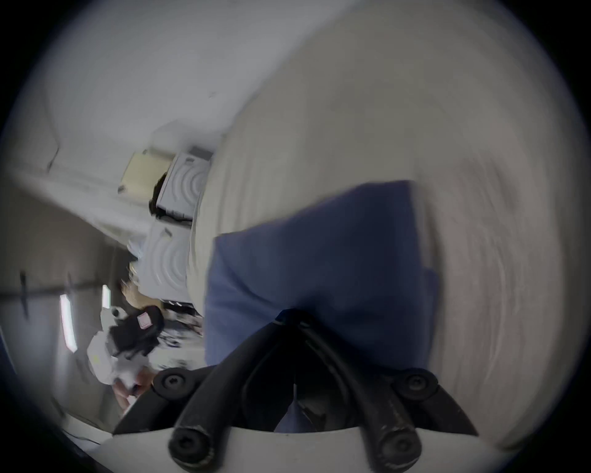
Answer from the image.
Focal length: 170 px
Operator: How far is the point at (x=179, y=161) to the point at (x=146, y=247)? [centimetres] Reply in plain English.
Robot: About 77.7 cm.
Operator: Checking: how far is the point at (x=164, y=243) from my camera right now? [centimetres] Reply in plain English.
Robot: Roughly 104.8 cm.
Operator: between the point at (x=155, y=234) and the point at (x=179, y=161) which is further from camera
Reply in plain English.
Robot: The point at (x=179, y=161).
Operator: Which one is less deep in the scene, the point at (x=221, y=124) or the point at (x=142, y=269)? Reply in plain English.
Robot: That's the point at (x=142, y=269).
Operator: what is distance of the point at (x=170, y=294) to the camera
[centimetres] Reply in plain English.
Robot: Depth: 99.6 cm.
